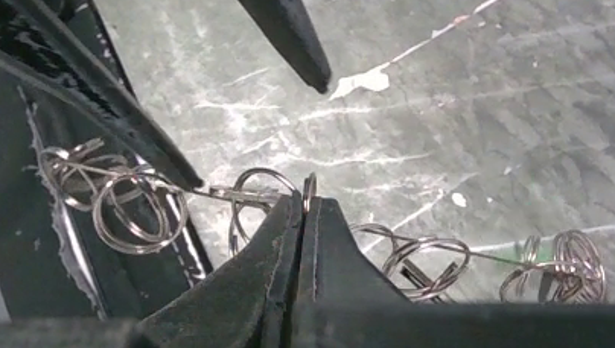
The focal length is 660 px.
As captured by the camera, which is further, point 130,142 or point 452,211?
point 452,211

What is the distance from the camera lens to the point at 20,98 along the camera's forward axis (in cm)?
41.7

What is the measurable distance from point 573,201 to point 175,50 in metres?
0.241

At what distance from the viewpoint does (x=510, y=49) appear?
343 mm

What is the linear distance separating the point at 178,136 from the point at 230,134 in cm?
3.2

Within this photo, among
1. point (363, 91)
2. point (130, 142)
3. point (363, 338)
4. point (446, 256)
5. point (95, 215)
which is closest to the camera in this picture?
point (363, 338)

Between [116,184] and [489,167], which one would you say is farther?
[116,184]

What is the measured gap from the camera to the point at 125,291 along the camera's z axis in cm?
37.6

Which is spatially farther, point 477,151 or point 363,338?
point 477,151

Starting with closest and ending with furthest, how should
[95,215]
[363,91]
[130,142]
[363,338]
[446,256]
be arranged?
[363,338]
[130,142]
[446,256]
[363,91]
[95,215]

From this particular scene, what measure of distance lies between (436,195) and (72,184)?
0.213 metres

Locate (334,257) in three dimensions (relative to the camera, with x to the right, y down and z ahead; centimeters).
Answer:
(0.4, 1.3, 10.2)

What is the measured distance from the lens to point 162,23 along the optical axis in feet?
1.330

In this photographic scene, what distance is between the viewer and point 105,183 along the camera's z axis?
1.285 ft

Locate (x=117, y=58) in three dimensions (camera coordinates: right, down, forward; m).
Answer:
(-0.117, -0.072, 0.411)

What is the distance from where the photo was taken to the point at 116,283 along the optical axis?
14.88 inches

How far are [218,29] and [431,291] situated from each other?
195 mm

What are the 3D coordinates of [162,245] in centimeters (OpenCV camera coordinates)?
(-8.1, 3.9, 37.6)

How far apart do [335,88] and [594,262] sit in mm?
161

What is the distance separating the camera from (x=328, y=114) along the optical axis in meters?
0.365

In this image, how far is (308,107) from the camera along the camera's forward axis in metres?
0.369

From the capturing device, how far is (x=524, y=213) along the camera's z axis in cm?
32.7

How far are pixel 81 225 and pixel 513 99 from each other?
25.3 centimetres
